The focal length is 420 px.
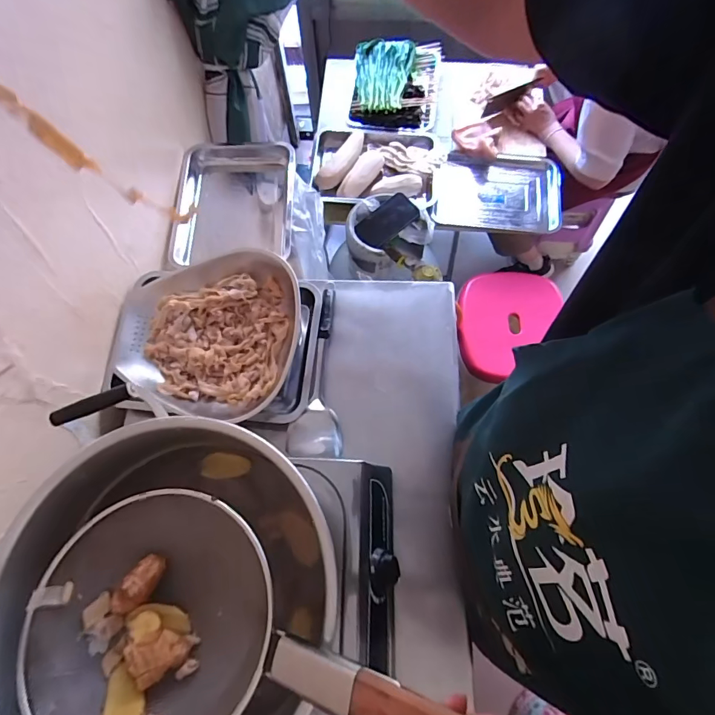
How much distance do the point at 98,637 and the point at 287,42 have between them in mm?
2203

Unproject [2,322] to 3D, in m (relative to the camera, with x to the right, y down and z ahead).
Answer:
(-0.447, -0.045, 0.530)

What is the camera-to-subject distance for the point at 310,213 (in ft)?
3.37

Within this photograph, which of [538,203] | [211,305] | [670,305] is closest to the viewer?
[670,305]

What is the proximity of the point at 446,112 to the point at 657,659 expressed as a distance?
138.5 cm

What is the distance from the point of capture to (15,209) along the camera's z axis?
1.750ft

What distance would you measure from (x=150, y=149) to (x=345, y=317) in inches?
24.32

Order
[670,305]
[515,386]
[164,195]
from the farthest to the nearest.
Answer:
1. [164,195]
2. [515,386]
3. [670,305]

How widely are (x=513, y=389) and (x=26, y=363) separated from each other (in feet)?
2.02

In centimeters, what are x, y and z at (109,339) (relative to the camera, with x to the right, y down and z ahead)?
(-43.4, -3.1, 73.9)

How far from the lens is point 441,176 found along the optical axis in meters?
1.18

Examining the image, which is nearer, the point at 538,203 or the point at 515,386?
the point at 515,386

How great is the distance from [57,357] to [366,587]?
0.55 meters

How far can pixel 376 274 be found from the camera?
1008 millimetres

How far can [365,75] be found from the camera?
1.26 metres

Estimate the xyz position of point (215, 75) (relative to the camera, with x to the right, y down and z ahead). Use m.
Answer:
(-0.372, -0.735, 1.100)

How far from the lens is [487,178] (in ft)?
3.93

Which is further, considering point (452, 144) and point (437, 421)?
point (452, 144)

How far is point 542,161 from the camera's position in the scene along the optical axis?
4.034 feet

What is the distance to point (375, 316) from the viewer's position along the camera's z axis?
811mm

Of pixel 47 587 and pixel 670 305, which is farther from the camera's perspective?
pixel 47 587

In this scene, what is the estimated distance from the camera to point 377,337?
0.81 metres

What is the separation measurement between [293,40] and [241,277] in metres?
1.67
